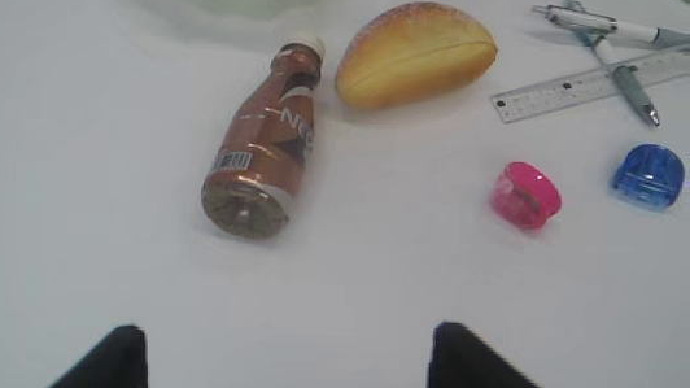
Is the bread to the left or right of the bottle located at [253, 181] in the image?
right
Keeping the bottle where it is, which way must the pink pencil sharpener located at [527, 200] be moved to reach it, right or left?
left
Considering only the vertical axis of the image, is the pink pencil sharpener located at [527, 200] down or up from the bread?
down
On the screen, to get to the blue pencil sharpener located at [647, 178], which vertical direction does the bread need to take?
down
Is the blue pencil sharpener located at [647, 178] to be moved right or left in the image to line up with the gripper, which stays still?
left
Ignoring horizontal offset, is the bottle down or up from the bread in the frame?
down
